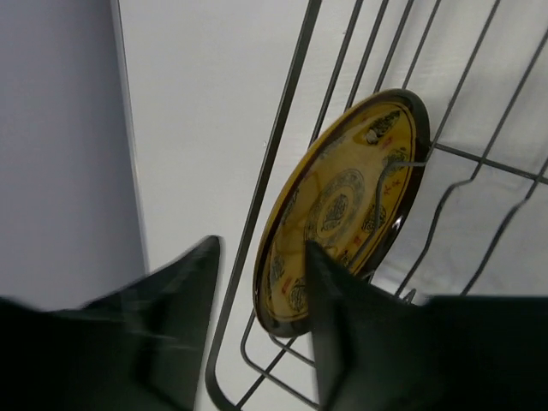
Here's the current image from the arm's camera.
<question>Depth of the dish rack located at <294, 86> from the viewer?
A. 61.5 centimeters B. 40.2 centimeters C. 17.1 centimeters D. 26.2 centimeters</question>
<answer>D</answer>
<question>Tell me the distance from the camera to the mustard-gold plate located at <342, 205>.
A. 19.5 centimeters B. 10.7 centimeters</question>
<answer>A</answer>
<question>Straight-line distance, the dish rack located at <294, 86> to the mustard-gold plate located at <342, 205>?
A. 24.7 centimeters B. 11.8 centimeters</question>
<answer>B</answer>
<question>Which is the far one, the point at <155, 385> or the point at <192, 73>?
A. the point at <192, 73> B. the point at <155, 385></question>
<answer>A</answer>
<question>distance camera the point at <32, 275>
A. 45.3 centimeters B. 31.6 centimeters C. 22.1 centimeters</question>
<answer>B</answer>
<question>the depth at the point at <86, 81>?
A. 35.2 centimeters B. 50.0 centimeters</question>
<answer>A</answer>
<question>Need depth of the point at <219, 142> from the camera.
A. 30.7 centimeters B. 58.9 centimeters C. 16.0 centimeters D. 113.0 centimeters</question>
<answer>A</answer>
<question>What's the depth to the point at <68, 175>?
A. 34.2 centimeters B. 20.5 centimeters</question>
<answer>A</answer>
